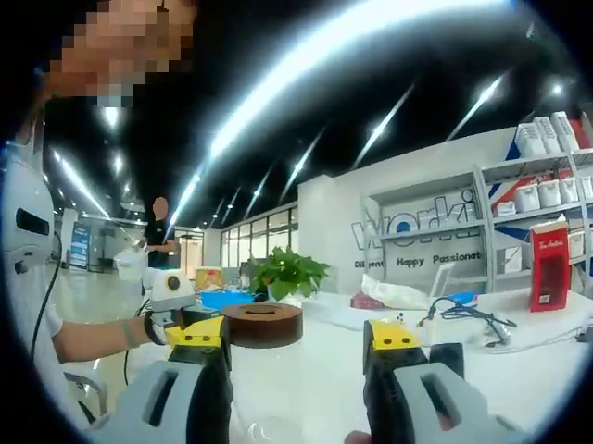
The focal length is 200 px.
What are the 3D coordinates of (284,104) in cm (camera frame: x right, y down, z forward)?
(-23.1, -156.6, 217.3)

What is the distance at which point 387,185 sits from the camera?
281.9cm

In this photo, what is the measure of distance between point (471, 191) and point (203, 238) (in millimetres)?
6774

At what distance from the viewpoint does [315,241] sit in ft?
12.069

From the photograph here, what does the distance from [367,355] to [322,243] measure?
137.60 inches

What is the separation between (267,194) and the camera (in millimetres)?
4940

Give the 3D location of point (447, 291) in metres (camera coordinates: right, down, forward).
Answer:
(1.700, 0.762, 1.793)

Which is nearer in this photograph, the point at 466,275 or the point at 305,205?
the point at 466,275

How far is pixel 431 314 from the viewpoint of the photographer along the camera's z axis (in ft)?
1.234

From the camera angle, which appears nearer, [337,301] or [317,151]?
[337,301]

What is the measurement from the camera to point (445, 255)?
2.063m

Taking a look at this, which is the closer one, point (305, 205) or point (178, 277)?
point (178, 277)

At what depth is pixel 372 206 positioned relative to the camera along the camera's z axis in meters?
2.913

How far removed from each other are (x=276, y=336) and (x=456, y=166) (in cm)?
297.5

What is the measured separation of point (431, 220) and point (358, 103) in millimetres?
1838

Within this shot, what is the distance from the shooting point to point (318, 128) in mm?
2666

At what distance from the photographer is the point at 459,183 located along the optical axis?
72.45 inches
